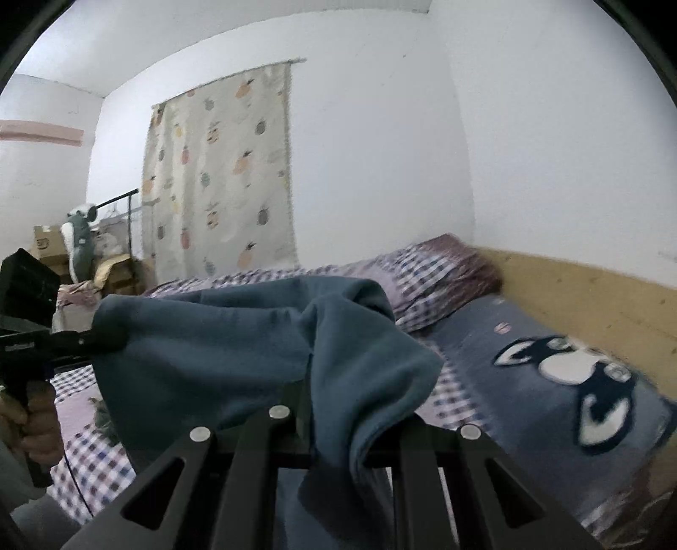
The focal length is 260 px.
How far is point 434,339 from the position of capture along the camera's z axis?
3.423ft

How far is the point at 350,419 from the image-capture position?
0.241 ft

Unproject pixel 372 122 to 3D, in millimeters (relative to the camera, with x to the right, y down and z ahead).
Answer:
(236, -1033, 1320)

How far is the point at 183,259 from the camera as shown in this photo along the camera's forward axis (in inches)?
62.37

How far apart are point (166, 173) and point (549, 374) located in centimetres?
225.9

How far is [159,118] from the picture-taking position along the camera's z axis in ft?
4.526

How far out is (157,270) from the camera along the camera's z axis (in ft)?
5.311

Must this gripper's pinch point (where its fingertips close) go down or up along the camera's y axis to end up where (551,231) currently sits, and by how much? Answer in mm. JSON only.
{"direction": "up", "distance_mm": 259}

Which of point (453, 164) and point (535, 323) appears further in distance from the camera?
point (453, 164)

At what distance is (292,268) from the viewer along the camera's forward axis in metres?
1.553

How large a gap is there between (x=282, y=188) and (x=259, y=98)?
2.340 feet

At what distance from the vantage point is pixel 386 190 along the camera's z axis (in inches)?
55.30

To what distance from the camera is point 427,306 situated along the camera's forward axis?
1.020 m

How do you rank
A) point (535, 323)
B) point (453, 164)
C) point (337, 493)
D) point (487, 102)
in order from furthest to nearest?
point (453, 164)
point (487, 102)
point (535, 323)
point (337, 493)

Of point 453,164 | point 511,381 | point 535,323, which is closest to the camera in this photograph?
point 511,381

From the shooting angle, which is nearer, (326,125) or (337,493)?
(337,493)

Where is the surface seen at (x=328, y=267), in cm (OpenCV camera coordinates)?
(-3.0, -14.5, 145.2)

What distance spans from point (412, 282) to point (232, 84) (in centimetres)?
181.4

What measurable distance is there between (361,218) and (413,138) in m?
0.611

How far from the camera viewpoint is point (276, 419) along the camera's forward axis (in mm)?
78

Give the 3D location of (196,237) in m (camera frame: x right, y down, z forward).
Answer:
(-0.923, -0.376, 1.548)

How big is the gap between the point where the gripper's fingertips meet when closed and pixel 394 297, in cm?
93.2

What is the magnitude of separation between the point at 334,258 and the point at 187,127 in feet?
4.863

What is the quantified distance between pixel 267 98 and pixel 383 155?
2.881ft

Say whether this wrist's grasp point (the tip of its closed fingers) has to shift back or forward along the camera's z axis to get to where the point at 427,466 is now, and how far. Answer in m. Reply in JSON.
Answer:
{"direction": "back", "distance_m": 0.077}

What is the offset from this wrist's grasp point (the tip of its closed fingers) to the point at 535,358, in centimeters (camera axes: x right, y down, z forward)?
(48.2, 12.0, 34.1)
